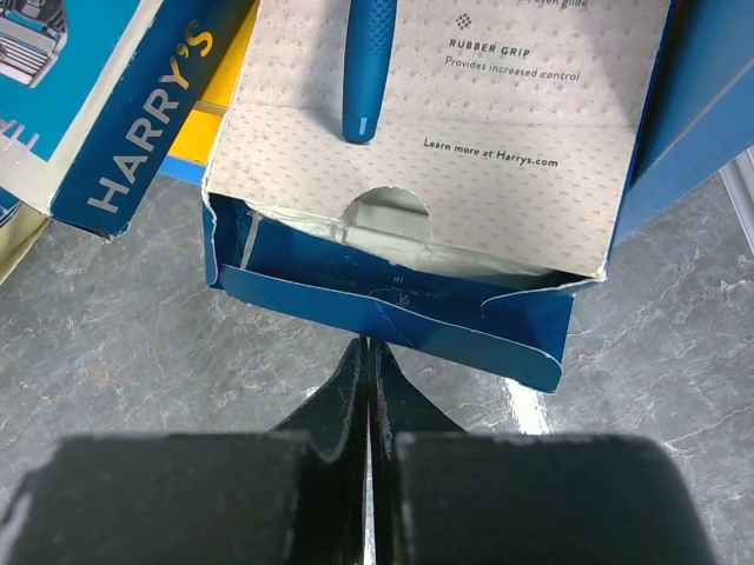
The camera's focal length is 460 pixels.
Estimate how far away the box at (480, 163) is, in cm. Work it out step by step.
True span ≈ 11.0 cm
Opposite edges: (233, 101), (621, 199)
Span in the image = sqrt((621 - 233)^2 + (199 - 101)^2) = 400 px
Depth = focal length * true span / span in the image = 460 * 11.0 / 400 = 12.7 cm
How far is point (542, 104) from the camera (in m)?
0.117
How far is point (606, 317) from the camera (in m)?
0.389
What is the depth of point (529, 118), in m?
0.117
